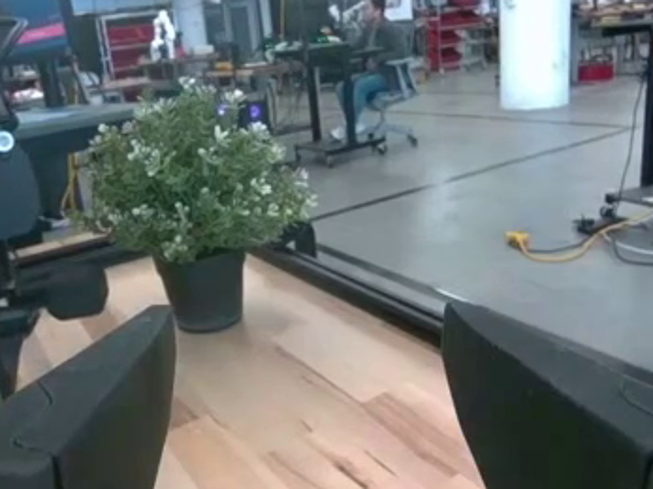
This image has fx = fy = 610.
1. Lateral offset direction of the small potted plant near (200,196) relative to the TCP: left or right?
left
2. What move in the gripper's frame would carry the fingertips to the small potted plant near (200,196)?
left 5.1 cm; down 9.9 cm; forward 36.8 cm
